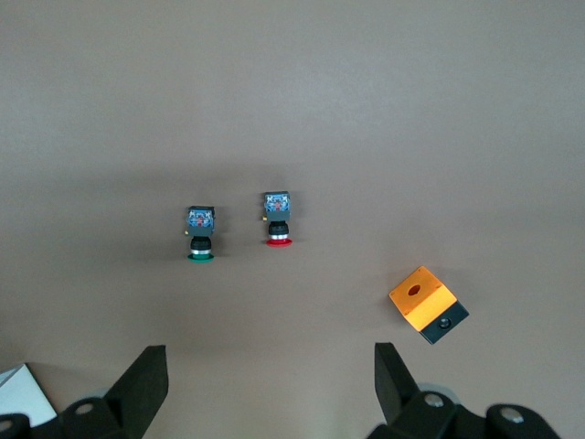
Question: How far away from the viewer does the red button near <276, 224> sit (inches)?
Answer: 20.0

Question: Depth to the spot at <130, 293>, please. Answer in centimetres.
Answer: 54.3

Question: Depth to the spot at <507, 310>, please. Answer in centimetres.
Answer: 59.0

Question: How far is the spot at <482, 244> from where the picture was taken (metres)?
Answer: 0.558

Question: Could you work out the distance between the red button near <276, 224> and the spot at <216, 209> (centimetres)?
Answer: 9.3

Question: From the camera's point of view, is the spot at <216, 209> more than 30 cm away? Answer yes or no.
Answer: yes

